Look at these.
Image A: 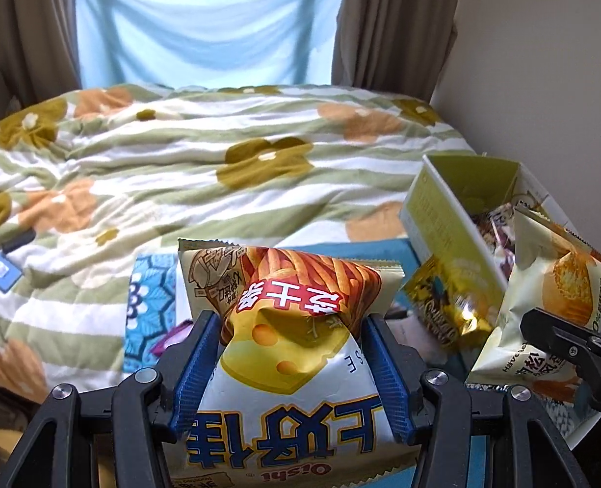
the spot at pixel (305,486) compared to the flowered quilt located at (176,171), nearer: the spot at pixel (305,486)
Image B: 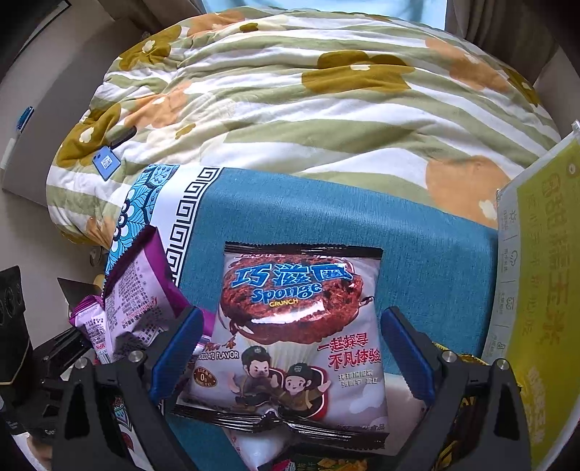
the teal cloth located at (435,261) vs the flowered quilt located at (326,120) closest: the teal cloth
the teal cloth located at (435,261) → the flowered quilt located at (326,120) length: 33.3 cm
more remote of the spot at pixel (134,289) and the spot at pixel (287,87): the spot at pixel (287,87)
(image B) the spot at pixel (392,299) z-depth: 14.1 cm
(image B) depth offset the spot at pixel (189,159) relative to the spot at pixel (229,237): 24.6 cm
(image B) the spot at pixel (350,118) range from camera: 34.7 cm
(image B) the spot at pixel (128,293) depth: 9.7 cm
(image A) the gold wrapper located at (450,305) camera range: 30.0 cm
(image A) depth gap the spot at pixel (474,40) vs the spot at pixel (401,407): 91.8 cm
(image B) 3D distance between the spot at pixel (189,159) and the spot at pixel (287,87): 27.4 cm
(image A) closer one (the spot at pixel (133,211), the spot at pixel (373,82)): the spot at pixel (133,211)
